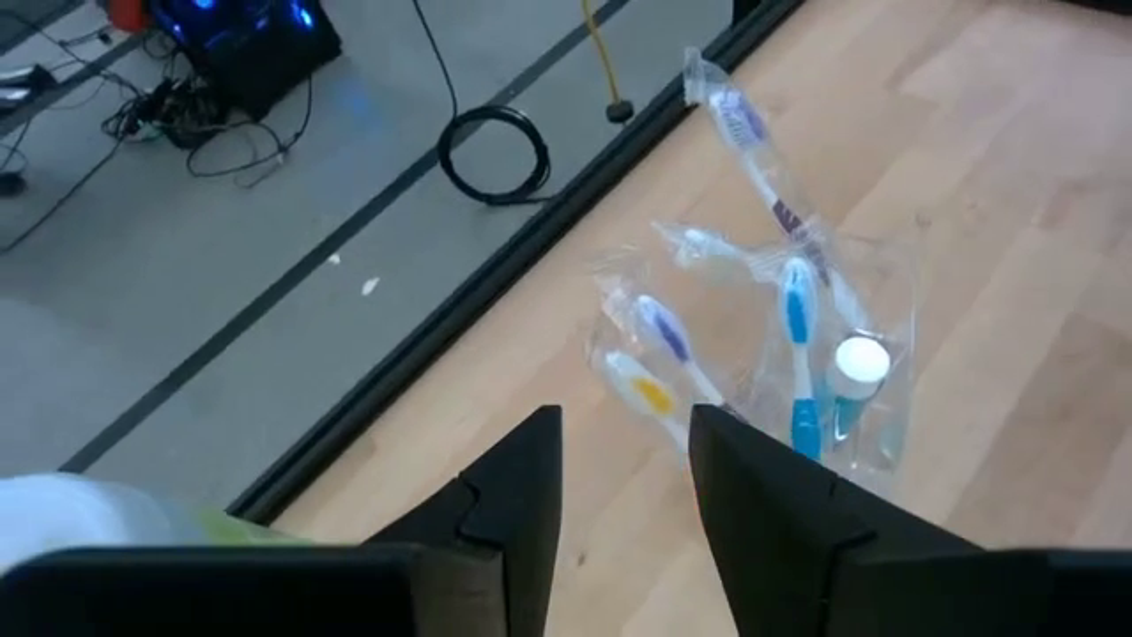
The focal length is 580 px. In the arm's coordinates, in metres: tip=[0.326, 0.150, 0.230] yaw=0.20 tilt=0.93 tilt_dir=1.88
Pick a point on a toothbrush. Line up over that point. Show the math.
Toothbrush: pixel (800, 292)
Where the gripper would land: (658, 597)
Gap right in the image ≈ 0.059 m
Gap up in the image ≈ 0.072 m
Image right, in the arm's axes = (cos(yaw), sin(yaw)) = (cos(0.20), sin(0.20)) = (0.980, 0.199)
Image up, in the arm's axes = (-sin(yaw), cos(yaw)) = (-0.199, 0.980)
Move = gap right × image right + gap up × image up = 0.059 × (0.980, 0.199) + 0.072 × (-0.199, 0.980) = (0.043, 0.082) m
New position = tip + move = (0.326, 0.150) + (0.043, 0.082) = (0.369, 0.232) m
Distance to move = √(0.043² + 0.082²) = 0.093 m
Lined up before moving (within 0.02 m)? 0.093 ≥ 0.02, so no
